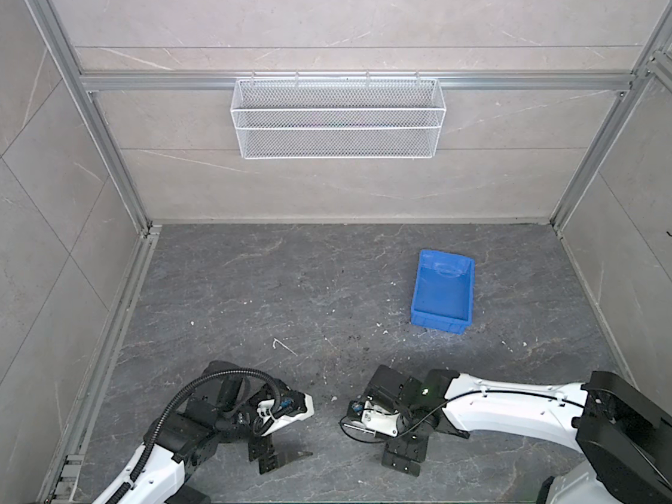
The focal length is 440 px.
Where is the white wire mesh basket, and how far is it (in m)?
(268, 126), 0.959 m
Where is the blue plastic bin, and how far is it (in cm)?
(443, 283), 109.9 cm
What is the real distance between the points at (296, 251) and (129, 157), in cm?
48.7
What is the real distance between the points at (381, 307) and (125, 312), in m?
0.624
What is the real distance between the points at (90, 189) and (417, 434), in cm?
92.4
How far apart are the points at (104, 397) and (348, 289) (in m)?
0.591
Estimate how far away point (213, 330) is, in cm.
101.6
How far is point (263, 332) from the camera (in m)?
1.009
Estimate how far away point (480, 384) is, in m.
0.583
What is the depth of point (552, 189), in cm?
119.8
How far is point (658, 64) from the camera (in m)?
0.883
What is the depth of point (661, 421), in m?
0.476
